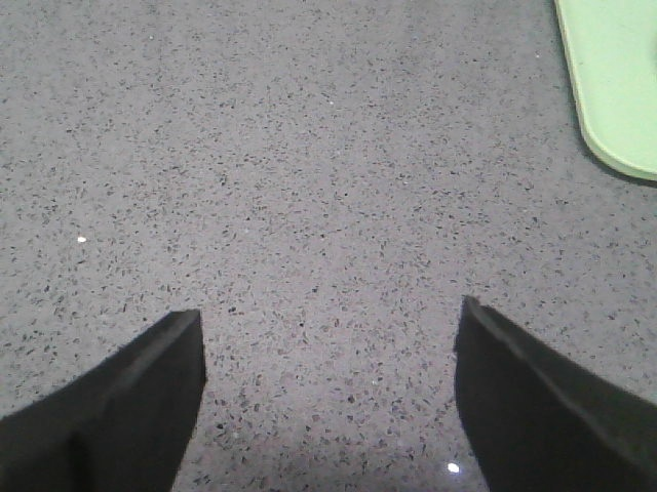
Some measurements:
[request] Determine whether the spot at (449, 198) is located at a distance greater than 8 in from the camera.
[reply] yes
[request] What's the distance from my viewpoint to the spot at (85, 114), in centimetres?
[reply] 30.0 cm
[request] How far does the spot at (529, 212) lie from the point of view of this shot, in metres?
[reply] 0.289 m
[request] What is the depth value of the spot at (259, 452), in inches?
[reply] 7.9 in
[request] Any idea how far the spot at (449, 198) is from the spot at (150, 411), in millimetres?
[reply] 231 mm
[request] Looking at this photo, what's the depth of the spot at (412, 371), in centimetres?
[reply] 22.6 cm
